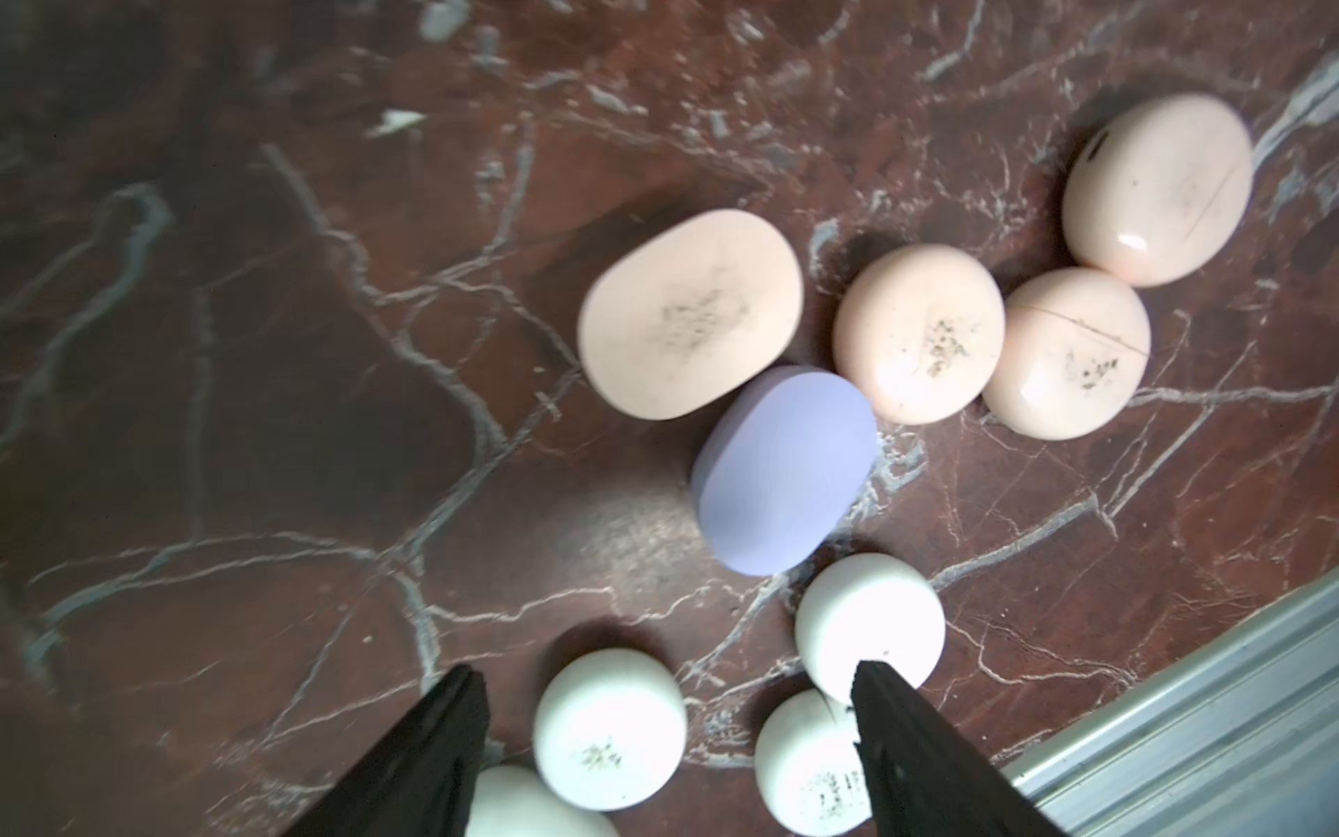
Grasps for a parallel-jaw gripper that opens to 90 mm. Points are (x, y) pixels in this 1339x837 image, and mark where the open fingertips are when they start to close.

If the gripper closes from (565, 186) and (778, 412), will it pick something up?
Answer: No

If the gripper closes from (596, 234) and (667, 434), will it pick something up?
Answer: Yes

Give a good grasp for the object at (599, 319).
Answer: [[550, 375], [812, 259]]

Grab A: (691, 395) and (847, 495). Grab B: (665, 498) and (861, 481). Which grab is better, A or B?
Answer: B

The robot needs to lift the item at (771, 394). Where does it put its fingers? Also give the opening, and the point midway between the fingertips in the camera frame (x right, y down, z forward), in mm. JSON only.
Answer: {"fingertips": [[688, 544], [850, 366]], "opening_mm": 73, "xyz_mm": [32, 12, 148]}

